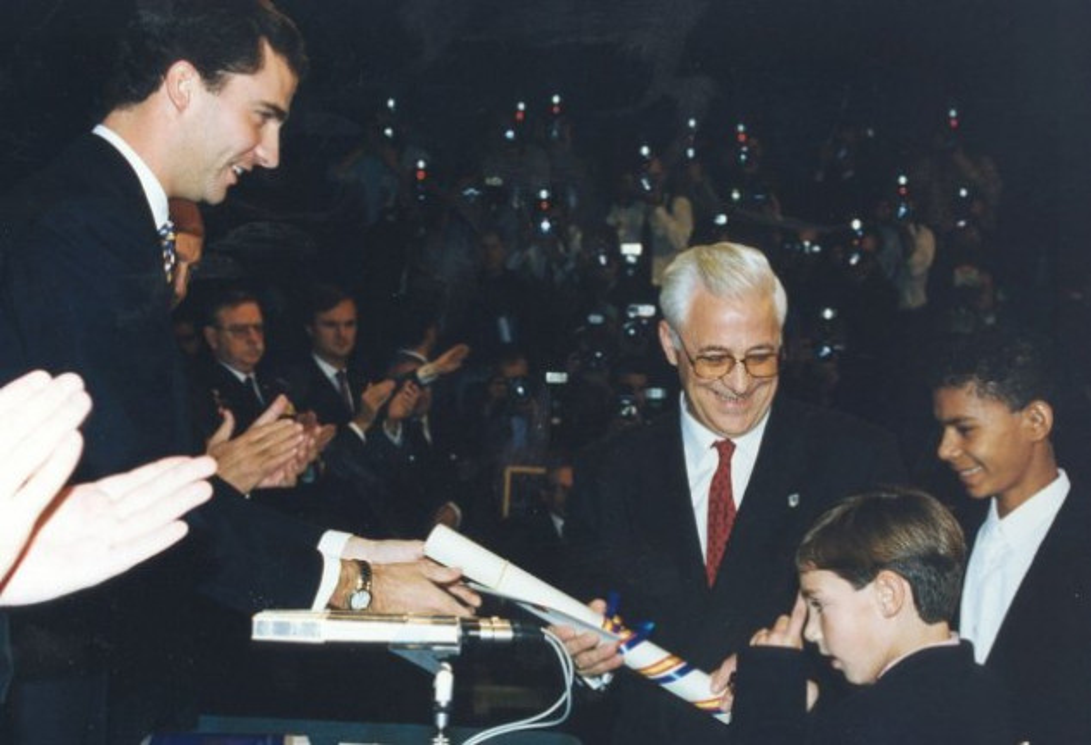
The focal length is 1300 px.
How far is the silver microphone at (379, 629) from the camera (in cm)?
147.3
